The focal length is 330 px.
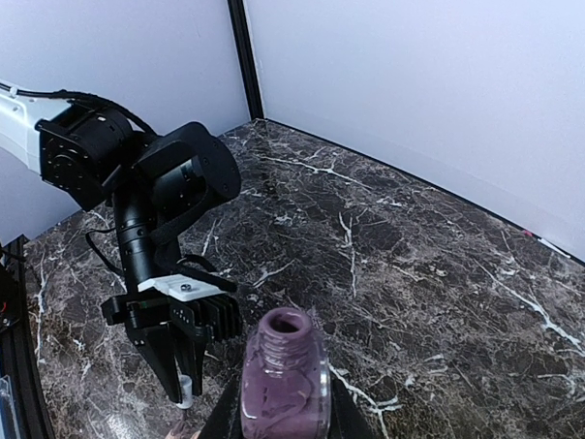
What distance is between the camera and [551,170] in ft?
1.312

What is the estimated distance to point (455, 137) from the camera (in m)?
0.519

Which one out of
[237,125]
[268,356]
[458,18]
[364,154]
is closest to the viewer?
[268,356]

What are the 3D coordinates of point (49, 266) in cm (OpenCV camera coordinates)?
(-47.1, 9.0, 52.1)

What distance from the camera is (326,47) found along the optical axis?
63.8 cm

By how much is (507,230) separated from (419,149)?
0.733 ft

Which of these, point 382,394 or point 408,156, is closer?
point 382,394

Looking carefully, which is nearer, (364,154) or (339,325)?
(339,325)

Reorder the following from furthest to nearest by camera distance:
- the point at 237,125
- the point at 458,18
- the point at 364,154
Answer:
1. the point at 237,125
2. the point at 364,154
3. the point at 458,18

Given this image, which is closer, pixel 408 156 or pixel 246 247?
pixel 246 247

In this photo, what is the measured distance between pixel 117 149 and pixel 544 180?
1.860 feet

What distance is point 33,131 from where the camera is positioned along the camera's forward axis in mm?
209

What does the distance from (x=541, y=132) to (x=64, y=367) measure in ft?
2.525

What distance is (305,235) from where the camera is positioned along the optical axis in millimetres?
513

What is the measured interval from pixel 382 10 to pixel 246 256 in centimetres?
48.3

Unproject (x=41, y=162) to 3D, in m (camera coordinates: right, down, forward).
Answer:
(-0.214, -0.050, 0.224)

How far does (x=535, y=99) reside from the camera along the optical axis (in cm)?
37.4

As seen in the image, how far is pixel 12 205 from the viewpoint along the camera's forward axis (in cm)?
58.4

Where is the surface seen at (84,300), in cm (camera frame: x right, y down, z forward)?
(-33.3, 13.0, 45.0)

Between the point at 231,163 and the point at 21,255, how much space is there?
63.3 centimetres

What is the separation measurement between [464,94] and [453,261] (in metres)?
0.268

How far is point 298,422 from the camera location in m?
0.068

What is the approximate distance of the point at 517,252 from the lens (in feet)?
1.393
